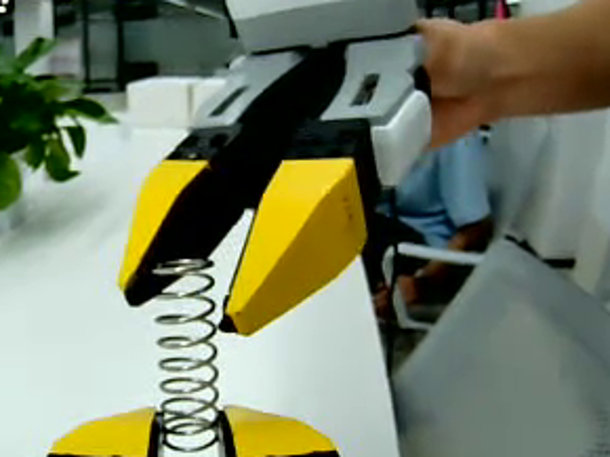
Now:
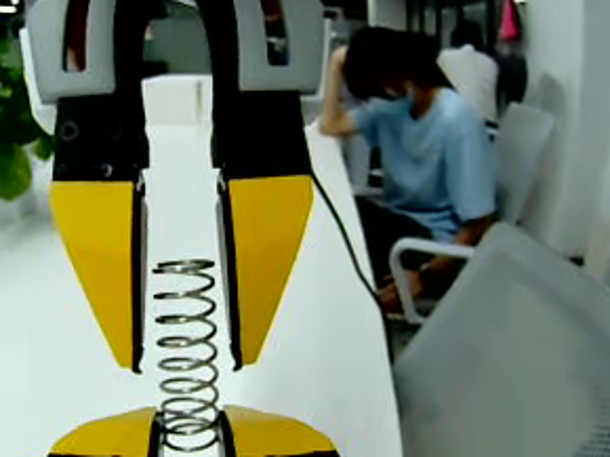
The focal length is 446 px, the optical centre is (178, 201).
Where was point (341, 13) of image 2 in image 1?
hidden
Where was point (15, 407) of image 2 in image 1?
[9, 428]
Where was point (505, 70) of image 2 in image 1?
hidden
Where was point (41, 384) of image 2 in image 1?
[34, 403]
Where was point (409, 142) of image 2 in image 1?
hidden
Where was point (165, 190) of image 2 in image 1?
hidden
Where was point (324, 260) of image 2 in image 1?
hidden
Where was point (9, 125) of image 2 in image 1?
out of view
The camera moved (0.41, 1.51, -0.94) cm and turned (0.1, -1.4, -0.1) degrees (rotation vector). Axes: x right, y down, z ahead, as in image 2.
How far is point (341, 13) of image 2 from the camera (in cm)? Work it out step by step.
Match in image 1: hidden, so can't triangulate
Depth ≈ 523.9 cm
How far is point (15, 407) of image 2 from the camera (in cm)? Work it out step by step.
Match in image 1: (9, 428)
Lens distortion: too large to triangulate
Depth ≈ 32.5 cm
